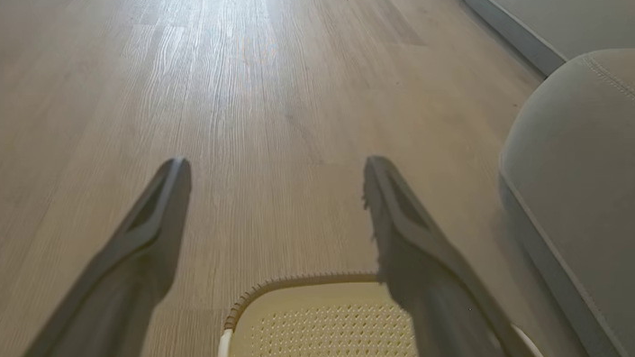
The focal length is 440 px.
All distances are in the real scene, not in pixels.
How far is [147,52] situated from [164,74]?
0.12 m

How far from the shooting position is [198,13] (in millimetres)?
1340

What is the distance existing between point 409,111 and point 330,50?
33.5 centimetres

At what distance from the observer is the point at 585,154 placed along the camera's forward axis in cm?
58.1

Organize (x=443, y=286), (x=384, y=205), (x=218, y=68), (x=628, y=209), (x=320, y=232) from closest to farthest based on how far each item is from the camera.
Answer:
1. (x=443, y=286)
2. (x=384, y=205)
3. (x=628, y=209)
4. (x=320, y=232)
5. (x=218, y=68)

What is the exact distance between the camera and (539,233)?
2.210 ft

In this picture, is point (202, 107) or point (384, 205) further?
point (202, 107)

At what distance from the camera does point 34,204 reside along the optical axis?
27.72 inches

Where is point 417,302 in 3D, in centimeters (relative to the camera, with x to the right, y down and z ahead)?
(1.8, 2.2, 8.4)

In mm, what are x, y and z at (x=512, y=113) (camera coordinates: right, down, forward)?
(495, -168, 1148)

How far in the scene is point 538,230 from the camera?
2.183 feet

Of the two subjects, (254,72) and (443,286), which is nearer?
(443,286)

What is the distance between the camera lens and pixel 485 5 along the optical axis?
152.5 centimetres

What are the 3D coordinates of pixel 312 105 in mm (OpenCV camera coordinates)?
(-14, -172, 1034)

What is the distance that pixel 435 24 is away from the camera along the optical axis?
1.54 meters

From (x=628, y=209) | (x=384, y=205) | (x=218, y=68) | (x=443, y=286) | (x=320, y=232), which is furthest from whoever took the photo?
(x=218, y=68)

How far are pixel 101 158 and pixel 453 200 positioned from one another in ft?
2.19

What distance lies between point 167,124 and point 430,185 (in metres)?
0.55

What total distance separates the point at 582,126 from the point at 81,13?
1.30m

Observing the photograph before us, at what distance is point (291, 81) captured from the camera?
43.51 inches

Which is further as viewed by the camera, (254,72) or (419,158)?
(254,72)

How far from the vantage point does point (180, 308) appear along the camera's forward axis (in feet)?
2.00

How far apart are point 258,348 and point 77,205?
1.339 feet
